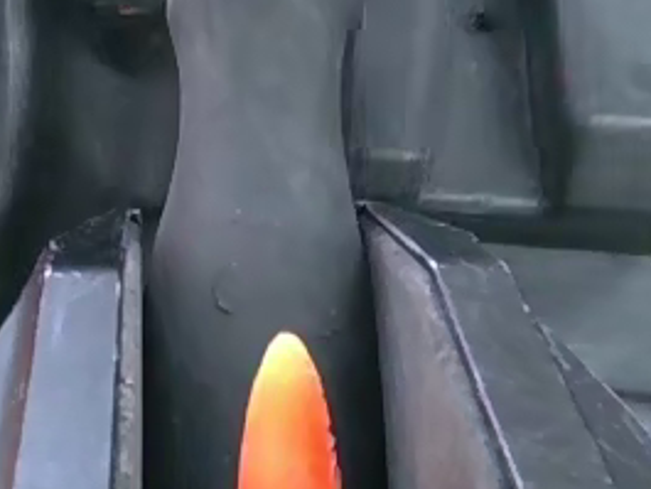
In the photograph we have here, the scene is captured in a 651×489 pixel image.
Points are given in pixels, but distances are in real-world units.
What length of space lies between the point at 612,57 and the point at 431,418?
0.188 ft

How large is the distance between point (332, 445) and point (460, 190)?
0.044 m

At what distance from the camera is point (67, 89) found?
0.109 meters

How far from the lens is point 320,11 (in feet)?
0.304

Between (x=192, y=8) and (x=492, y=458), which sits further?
(x=192, y=8)

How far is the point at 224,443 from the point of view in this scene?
8.0 cm

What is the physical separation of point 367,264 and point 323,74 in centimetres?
1.8

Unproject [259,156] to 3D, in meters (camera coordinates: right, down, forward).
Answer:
(-0.006, -0.008, 0.087)

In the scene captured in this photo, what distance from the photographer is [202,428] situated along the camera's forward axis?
0.080m

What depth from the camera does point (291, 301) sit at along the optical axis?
0.083m

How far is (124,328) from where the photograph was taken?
0.072 meters

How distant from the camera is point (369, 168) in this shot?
11.2 centimetres

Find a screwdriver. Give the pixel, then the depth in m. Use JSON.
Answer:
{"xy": [256, 215], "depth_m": 0.085}

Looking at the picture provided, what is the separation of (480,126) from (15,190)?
54 mm

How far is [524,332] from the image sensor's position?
7.4 cm

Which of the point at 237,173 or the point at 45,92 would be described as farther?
the point at 45,92

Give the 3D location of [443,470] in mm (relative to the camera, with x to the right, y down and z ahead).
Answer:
(8, 16, 71)

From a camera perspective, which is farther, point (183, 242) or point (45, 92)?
point (45, 92)
